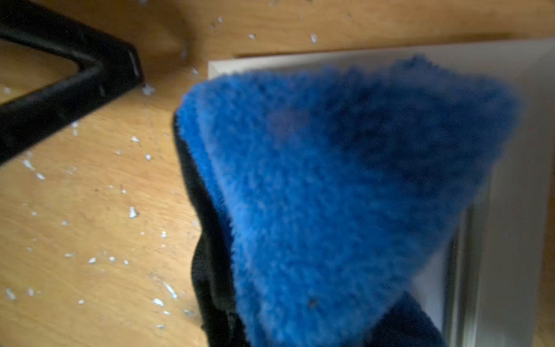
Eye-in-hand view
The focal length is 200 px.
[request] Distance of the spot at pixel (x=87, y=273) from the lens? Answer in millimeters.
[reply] 155 millimeters.
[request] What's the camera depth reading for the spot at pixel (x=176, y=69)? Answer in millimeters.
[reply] 124 millimeters.
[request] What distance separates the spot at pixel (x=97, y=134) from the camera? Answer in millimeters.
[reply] 143 millimeters.
